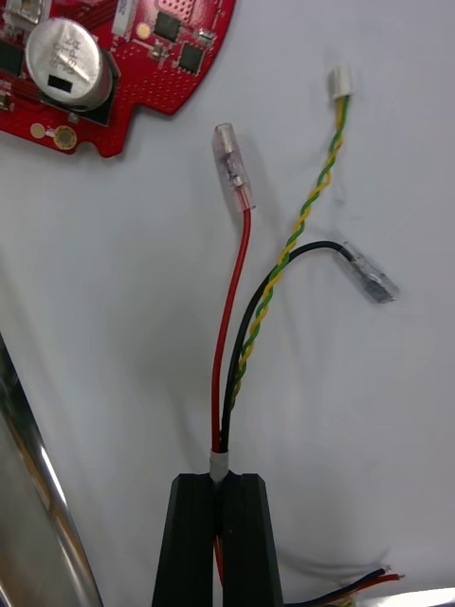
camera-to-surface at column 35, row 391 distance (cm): 12.9
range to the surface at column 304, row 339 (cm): 12.0
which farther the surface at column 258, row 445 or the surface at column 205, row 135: surface at column 258, row 445
